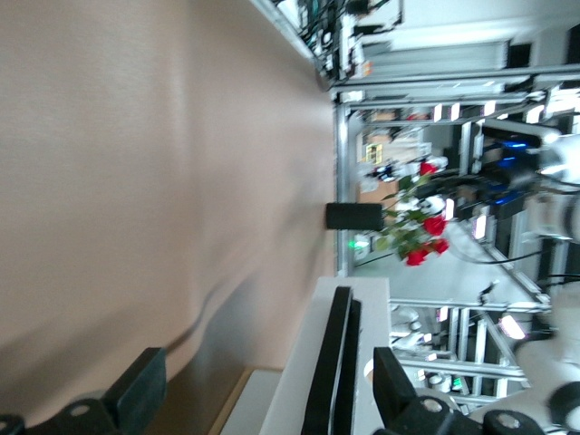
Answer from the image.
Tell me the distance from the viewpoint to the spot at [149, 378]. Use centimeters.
About 13.3 cm.
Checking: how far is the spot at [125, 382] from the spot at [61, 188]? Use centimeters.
About 13.1 cm.
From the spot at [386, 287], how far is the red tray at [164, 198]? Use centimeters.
No red tray visible.
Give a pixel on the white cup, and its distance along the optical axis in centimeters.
No white cup in this image.
